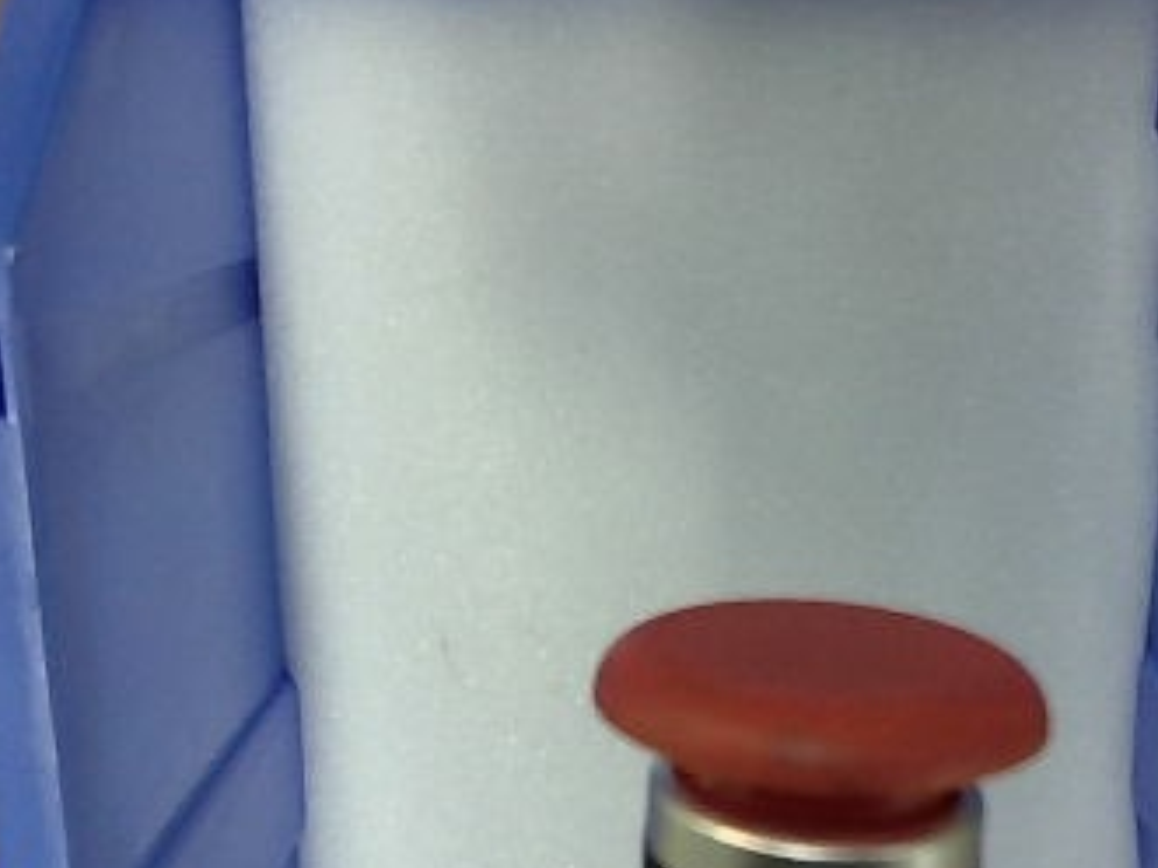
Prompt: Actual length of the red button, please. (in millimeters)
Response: 41 mm

